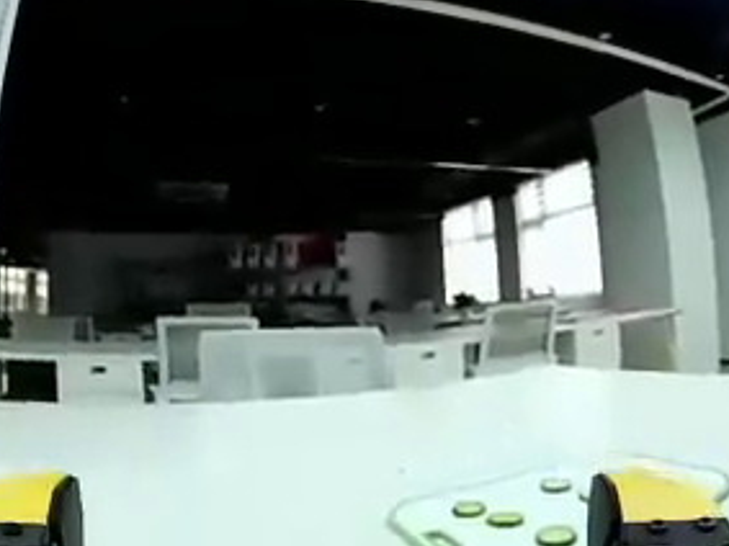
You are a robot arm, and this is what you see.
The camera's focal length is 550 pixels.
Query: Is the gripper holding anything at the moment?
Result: No, nothing.
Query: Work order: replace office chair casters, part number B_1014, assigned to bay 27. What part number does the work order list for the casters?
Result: The part number listed is B_1014.
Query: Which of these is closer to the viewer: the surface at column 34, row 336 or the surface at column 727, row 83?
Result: surface at column 34, row 336
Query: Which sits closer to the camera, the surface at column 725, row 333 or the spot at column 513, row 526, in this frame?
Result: spot at column 513, row 526
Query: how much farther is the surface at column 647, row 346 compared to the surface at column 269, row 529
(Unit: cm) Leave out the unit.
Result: 361
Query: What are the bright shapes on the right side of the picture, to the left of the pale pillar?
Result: They are windows with daylight coming through.
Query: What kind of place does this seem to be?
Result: It looks like an open office with desks, chairs and a dark ceiling.
